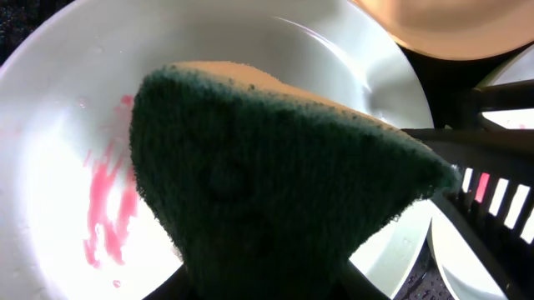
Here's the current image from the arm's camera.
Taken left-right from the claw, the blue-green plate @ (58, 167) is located 8 centimeters to the left.
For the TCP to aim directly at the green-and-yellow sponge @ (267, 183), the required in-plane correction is 0 centimeters to the right and 4 centimeters up.
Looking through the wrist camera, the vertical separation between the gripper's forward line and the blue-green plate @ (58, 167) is 2 centimeters up.
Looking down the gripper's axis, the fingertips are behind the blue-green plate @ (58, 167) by 2 centimeters.
